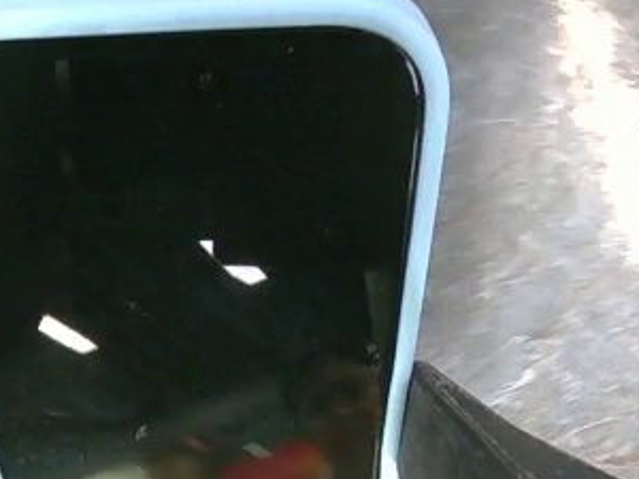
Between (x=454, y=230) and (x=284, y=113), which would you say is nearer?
(x=284, y=113)

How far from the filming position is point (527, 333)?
0.23 meters

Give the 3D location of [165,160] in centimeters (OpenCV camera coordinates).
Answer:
(-2.1, -1.0, 11.0)

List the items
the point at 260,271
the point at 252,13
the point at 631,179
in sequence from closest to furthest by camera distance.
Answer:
the point at 252,13
the point at 260,271
the point at 631,179

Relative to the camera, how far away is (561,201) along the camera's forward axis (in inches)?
8.36

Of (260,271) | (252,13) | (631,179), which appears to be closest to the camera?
(252,13)

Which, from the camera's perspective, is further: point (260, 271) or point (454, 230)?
point (454, 230)

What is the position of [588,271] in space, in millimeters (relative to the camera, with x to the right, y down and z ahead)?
(66, 8, 217)

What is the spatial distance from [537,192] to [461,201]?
1.8cm

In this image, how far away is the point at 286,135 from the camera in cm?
10.9

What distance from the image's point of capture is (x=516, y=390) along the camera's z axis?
231mm

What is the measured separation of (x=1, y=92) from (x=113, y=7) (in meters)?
0.02

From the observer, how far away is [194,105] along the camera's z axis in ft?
0.34

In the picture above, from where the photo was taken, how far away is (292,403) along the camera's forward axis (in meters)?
0.14

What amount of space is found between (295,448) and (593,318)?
0.11 meters

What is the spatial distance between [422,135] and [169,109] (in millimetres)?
33

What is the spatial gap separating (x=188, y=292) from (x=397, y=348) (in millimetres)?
34

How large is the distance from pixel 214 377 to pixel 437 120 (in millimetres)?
55

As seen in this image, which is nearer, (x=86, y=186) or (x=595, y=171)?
(x=86, y=186)

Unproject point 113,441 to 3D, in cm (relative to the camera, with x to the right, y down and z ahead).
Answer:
(-3.6, 3.5, 14.2)

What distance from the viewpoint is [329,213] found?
116 mm

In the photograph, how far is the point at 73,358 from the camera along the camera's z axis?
0.424 ft

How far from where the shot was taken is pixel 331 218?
0.12 meters
